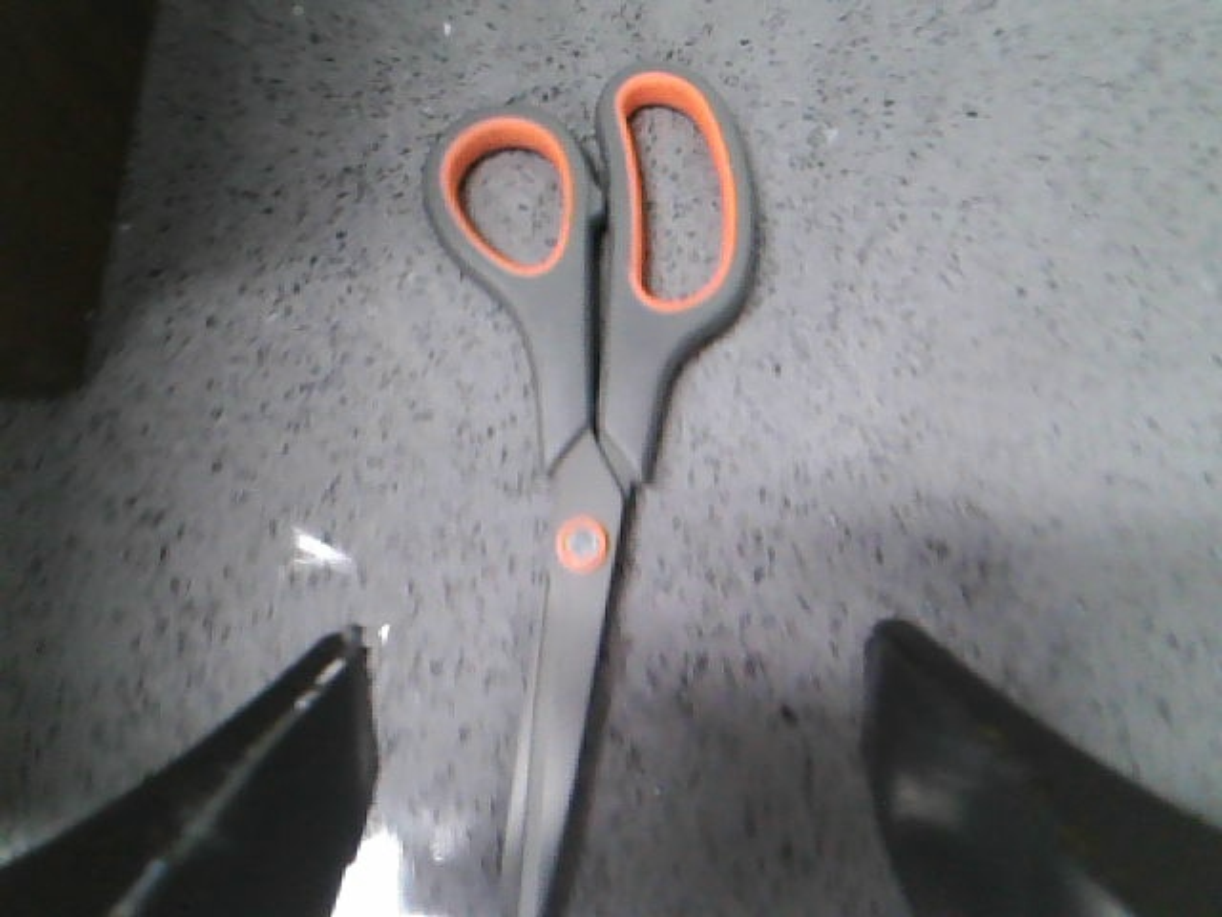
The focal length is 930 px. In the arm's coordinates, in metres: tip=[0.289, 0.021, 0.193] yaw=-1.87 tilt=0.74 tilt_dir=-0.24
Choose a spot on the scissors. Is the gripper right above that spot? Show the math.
Scissors: at (631, 335)
Where the gripper would land: (647, 736)
Gap right in the image ≈ 0.000 m
Gap up in the image ≈ 0.086 m
Image right, in the arm's axes = (cos(yaw), sin(yaw)) = (cos(-1.87), sin(-1.87)) = (-0.295, -0.956)
Image up, in the arm's axes = (-sin(yaw), cos(yaw)) = (0.956, -0.295)
Move = gap right × image right + gap up × image up = 0.000 × (-0.295, -0.956) + 0.086 × (0.956, -0.295) = (0.082, -0.025) m
Target = tip + move = (0.289, 0.021) + (0.082, -0.025) = (0.371, -0.004) m
Length of the move = √(0.082² + (-0.025)²) = 0.086 m
Lined up (within 0.02 m)? 0.086 ≥ 0.02, so no
